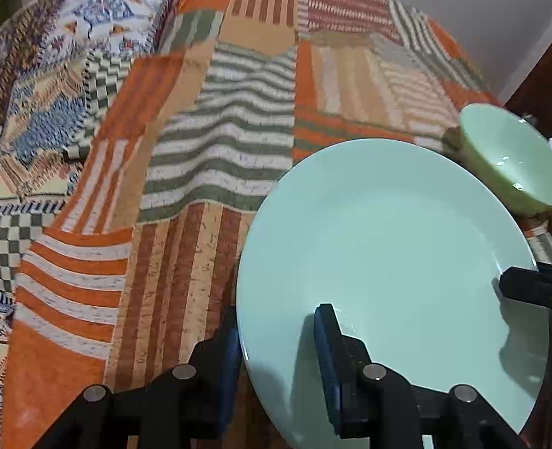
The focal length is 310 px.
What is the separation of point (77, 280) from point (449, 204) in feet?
0.85

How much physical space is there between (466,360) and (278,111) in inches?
9.01

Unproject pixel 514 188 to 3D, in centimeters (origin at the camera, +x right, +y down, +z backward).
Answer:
(19.2, -3.1, -19.0)

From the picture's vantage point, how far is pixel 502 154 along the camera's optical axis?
0.27 meters

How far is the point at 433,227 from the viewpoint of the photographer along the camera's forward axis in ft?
0.51

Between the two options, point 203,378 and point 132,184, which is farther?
point 132,184

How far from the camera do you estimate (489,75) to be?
1.60 m

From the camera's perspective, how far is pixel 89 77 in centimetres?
30.5

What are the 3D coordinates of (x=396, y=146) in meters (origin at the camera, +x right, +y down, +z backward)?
(0.069, -0.045, -0.163)

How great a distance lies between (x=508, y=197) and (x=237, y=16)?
0.46 m

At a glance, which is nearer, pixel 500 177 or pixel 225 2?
pixel 500 177

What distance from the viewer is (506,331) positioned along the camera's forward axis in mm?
129

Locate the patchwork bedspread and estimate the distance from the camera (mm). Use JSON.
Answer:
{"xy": [222, 154], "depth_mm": 207}

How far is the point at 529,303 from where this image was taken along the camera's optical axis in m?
0.12

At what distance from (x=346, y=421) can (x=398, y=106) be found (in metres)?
0.31

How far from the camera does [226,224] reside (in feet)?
0.59

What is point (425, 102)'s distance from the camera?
311 mm

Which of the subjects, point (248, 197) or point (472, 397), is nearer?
point (472, 397)

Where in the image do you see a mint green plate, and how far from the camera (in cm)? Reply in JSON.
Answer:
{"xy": [394, 272], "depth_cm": 14.2}
